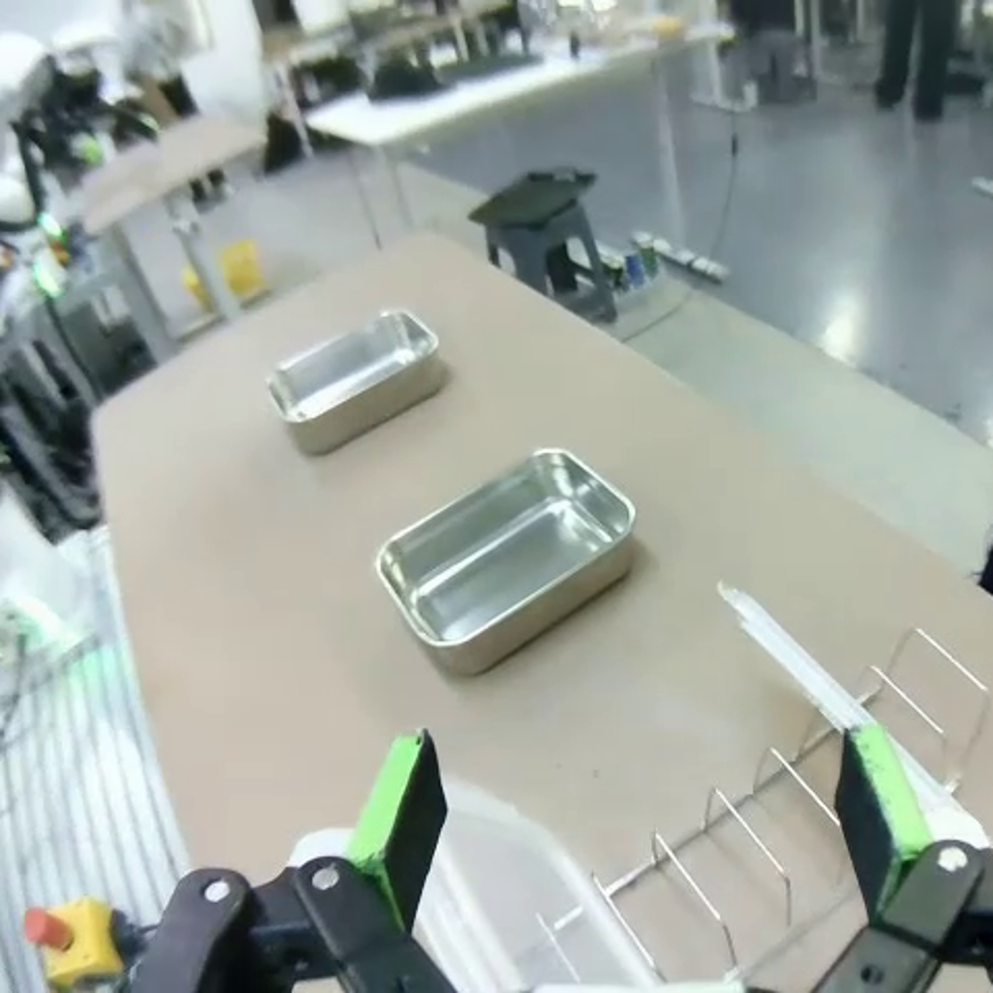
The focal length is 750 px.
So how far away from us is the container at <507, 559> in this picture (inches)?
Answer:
24.3 in
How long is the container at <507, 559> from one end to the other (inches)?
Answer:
7.7 in
